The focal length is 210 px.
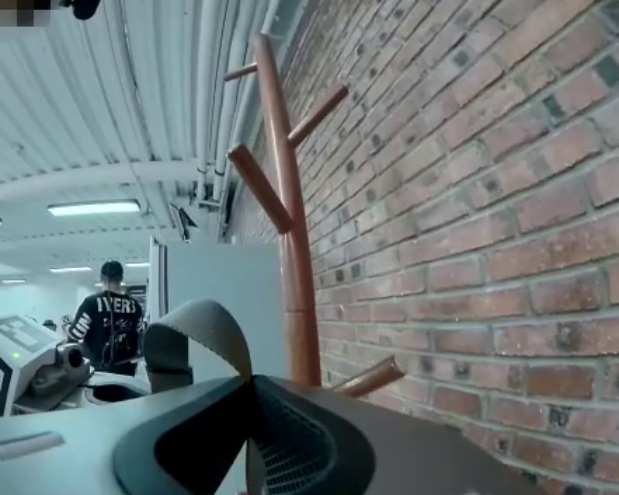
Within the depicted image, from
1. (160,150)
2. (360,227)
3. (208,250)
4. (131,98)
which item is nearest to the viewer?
(360,227)

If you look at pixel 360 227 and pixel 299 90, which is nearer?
pixel 360 227

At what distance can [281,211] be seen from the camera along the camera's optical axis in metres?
0.191

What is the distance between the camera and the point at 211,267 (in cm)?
68.7

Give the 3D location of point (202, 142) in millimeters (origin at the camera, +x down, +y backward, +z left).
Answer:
(-831, -1413, 761)

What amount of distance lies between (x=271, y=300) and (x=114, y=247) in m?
4.393

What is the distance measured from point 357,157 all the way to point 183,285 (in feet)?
2.216

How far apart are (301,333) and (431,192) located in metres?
0.384

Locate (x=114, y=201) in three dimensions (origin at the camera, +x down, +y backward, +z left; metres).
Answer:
(-0.620, -1.738, 2.125)

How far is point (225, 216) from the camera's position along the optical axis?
2.749 meters

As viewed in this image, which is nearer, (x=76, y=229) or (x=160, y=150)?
(x=160, y=150)

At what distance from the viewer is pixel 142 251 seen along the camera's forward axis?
345.4 centimetres

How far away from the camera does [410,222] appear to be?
45.5cm

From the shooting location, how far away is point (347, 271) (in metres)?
0.645

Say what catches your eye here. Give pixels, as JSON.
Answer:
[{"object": "strap", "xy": [188, 333]}]

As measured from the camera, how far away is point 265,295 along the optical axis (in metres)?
0.761

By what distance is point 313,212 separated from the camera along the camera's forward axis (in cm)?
81.6

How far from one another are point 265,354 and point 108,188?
2.923 meters
